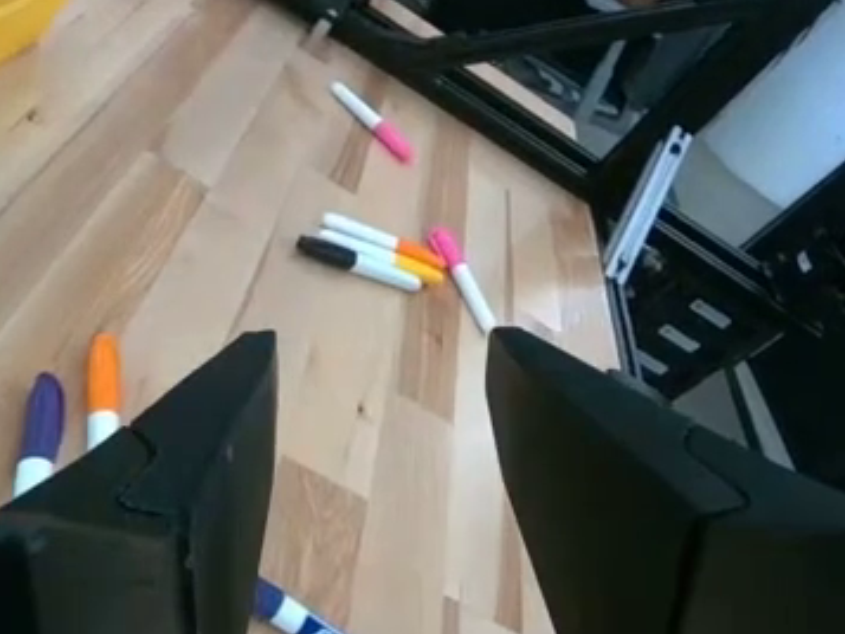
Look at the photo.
My fingers vs the blue-capped marker located at (275, 606): how far apart, left to right? Reply in plain English. I need to move sideways to line up with the blue-capped marker located at (275, 606), and the move is 2.7cm to the left.
What is the vertical displacement of the blue-capped marker located at (275, 606) from the gripper axis in the end effector's frame? Reply in plain English. From the hand camera's perspective, the blue-capped marker located at (275, 606) is offset from the gripper centerline by 17.1cm down.
The orange marker located at (102, 348): how far in front of the fingers, along the direction the hand points? Reply in plain English. The orange marker located at (102, 348) lies ahead of the gripper tips, along the gripper axis, by 18.8cm.
